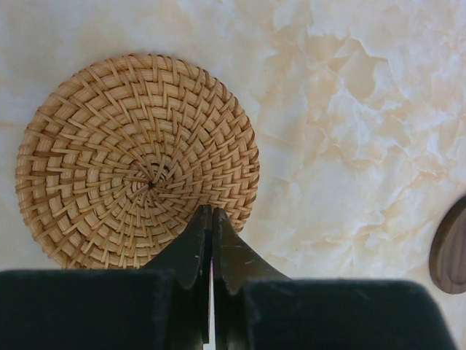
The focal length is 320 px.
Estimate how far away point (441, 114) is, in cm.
21.6
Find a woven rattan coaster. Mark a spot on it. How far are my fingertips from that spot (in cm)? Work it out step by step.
Where the fingertips would meet: at (210, 216), depth ≈ 14.9 cm
Woven rattan coaster: at (137, 149), depth ≈ 13.1 cm
Forward = object depth − fingertip depth = 13.1 − 14.9 = -1.8 cm
Right of the fingertips ≈ -3.0 cm
Down from the fingertips ≈ -3.0 cm
Distance = √(forward² + right² + down²) = √((-1.8)² + (-3.0)² + (-3.0)²) = 4.6 cm
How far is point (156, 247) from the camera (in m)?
0.14
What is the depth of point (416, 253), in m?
0.24
